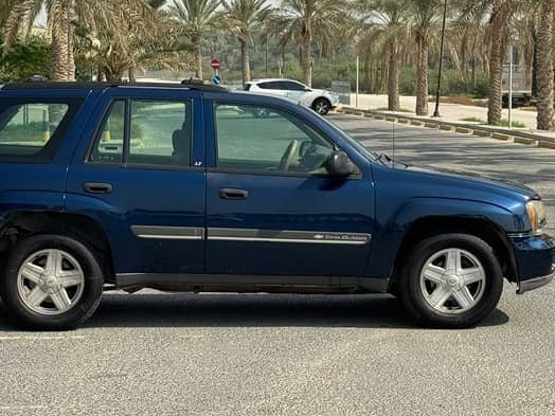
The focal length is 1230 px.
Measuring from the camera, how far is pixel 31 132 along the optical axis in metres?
9.07

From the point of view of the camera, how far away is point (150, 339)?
8.38 meters

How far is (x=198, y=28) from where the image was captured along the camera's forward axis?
248 feet

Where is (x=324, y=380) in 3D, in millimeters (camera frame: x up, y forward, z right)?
(-1005, 7170, 274)

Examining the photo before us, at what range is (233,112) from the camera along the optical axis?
882cm

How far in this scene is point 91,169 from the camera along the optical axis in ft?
28.4

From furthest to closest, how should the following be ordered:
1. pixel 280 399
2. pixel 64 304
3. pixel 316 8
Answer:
pixel 316 8 > pixel 64 304 > pixel 280 399

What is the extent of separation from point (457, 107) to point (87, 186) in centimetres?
6482

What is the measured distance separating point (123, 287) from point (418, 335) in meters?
2.11

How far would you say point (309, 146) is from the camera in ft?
28.9

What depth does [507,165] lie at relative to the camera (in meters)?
26.5

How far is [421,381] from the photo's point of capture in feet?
23.5

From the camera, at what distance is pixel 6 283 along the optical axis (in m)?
8.54

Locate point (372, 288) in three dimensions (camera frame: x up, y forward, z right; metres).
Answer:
(-0.58, 8.83, 0.68)

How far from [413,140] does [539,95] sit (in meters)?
7.73

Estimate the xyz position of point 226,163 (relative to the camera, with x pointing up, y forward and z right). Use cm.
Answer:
(32, 872, -37)

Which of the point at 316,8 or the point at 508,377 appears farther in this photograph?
the point at 316,8

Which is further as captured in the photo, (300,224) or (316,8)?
(316,8)

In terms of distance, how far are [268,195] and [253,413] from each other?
2.51 metres

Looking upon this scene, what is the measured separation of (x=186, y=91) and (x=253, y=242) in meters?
1.22

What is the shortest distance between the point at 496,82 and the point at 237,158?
40.7m

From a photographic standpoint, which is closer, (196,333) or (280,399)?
(280,399)

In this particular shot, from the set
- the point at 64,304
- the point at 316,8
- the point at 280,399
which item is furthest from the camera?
the point at 316,8
